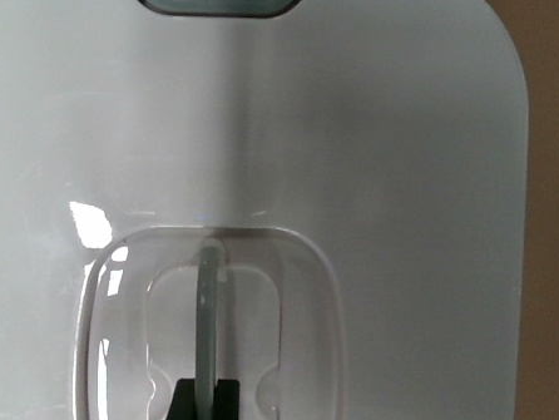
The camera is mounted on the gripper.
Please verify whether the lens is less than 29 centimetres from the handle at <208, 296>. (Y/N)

Y.

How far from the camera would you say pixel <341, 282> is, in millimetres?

204 millimetres.

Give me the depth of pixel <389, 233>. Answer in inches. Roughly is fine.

8 inches.

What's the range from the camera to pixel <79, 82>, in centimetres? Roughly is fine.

19 centimetres.

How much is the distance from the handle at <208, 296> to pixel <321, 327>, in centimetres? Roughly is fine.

6 centimetres.

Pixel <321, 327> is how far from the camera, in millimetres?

204 millimetres.

